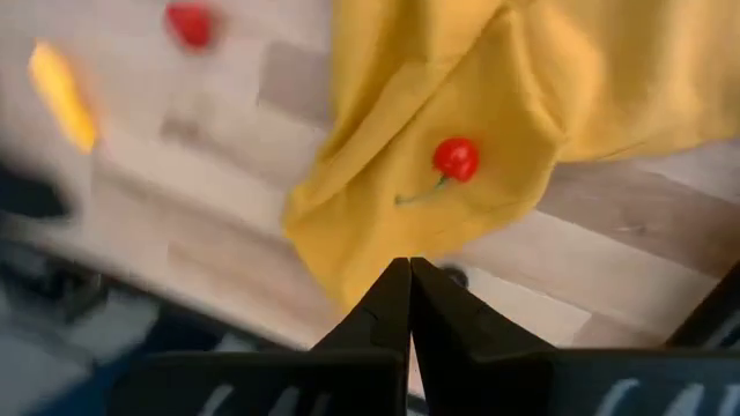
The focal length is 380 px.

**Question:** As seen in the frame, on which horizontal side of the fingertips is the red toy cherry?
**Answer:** left

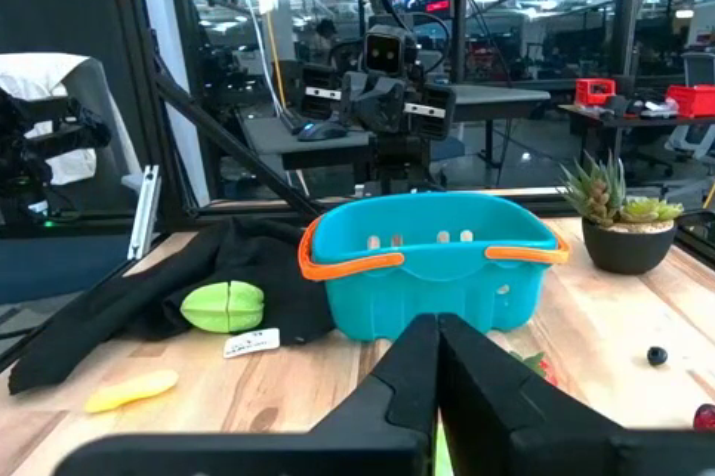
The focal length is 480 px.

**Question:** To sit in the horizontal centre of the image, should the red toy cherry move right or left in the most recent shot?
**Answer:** left

